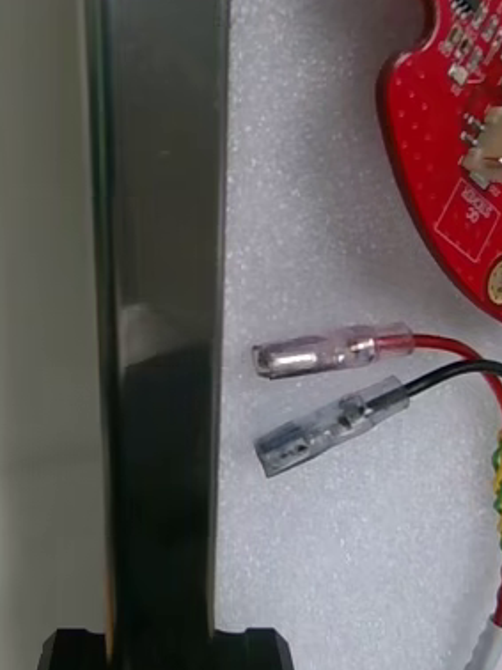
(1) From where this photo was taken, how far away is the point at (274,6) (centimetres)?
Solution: Approximately 9.9 cm.
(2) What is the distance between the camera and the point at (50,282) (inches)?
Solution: Approximately 4.0 in.
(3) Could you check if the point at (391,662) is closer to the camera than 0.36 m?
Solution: Yes.
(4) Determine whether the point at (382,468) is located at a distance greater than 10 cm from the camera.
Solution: Yes.
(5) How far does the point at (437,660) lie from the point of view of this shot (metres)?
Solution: Approximately 0.181 m.
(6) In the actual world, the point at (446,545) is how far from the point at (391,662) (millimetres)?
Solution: Approximately 34 mm.
